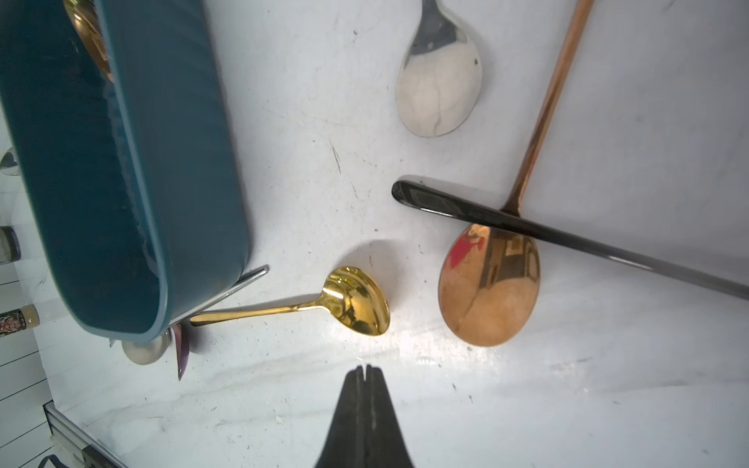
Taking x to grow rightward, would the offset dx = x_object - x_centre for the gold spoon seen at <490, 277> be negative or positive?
positive
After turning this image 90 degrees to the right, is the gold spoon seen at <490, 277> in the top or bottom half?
bottom
